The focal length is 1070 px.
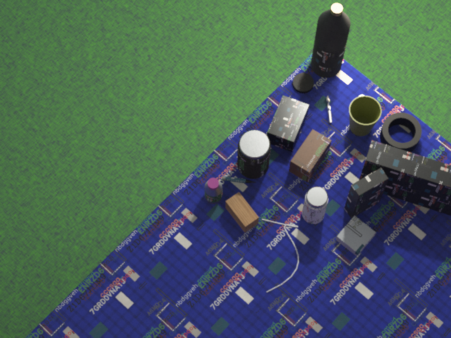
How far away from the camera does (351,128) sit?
2.961 metres

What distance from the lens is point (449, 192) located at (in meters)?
2.760

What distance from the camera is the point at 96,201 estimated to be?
11.965ft

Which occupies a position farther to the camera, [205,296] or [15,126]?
[15,126]

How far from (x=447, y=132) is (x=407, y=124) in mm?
818

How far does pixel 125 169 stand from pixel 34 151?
0.325 metres

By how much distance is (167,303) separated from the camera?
2.798 m

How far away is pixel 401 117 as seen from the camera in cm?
295.1

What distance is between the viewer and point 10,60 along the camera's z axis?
3851mm

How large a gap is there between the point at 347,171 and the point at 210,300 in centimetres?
52.2

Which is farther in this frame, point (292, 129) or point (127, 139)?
point (127, 139)

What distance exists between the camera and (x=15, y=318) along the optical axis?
3.491m

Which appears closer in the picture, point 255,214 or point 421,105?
point 255,214

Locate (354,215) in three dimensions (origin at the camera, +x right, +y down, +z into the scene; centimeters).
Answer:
(34.6, 12.6, 287.8)

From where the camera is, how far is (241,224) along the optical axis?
9.349 ft

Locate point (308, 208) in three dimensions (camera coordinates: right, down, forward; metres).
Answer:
(0.216, 0.102, 2.788)

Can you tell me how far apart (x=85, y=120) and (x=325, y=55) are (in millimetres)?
1136
